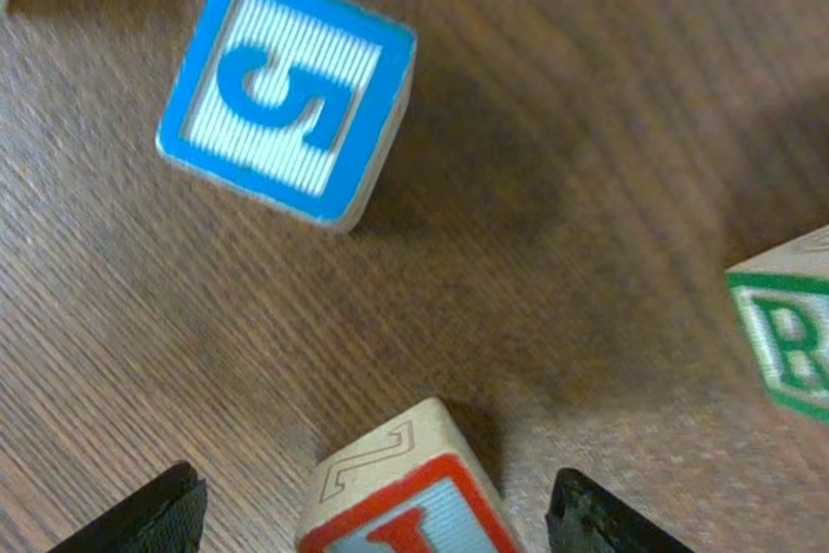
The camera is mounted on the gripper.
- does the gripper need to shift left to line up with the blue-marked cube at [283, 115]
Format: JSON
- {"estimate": true}
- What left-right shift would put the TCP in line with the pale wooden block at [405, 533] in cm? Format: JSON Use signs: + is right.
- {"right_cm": 0.5}
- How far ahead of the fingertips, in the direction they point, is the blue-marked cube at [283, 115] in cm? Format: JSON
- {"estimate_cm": 0.9}
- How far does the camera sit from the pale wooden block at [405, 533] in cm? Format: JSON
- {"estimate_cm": 8.2}
